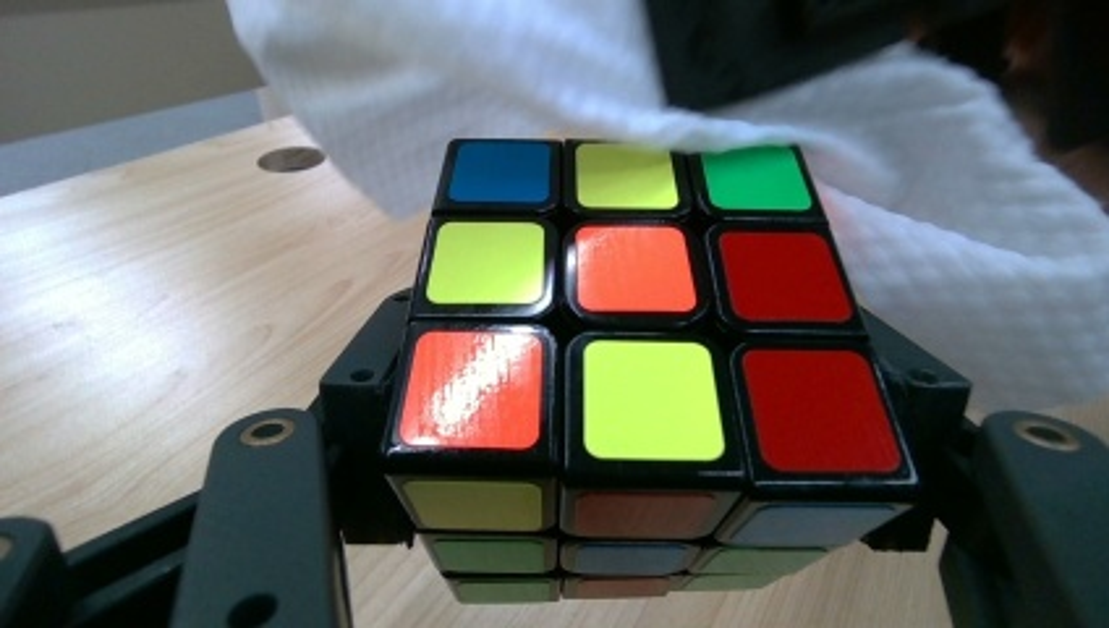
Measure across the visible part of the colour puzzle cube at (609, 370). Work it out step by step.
Real span ≈ 5.9 cm
Edges: (398, 370), (877, 370)
Apparent span = 877 - 398 = 479 px
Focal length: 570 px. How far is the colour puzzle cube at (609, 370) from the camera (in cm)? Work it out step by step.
Distance = focal length · real span / apparent span = 570 · 5.9 / 479 = 7.0 cm
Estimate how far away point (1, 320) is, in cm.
27.0
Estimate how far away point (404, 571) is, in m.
0.185
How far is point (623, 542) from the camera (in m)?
0.077
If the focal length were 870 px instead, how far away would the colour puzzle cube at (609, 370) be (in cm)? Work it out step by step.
Distance = focal length · real span / apparent span = 870 · 5.9 / 479 = 10.7 cm
